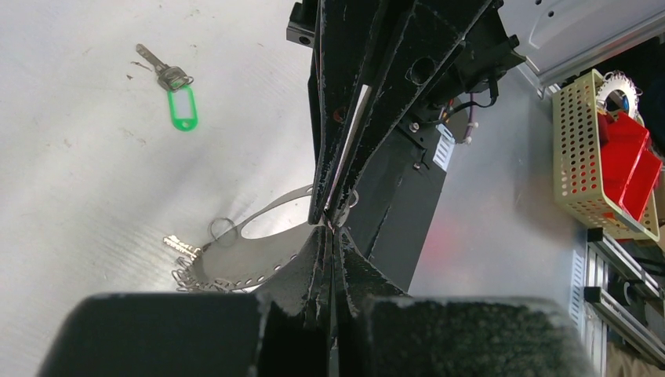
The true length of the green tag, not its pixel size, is 4 cm.
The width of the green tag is 2 cm.
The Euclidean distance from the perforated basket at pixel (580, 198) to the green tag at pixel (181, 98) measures 63 cm.
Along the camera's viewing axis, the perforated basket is 58 cm out.
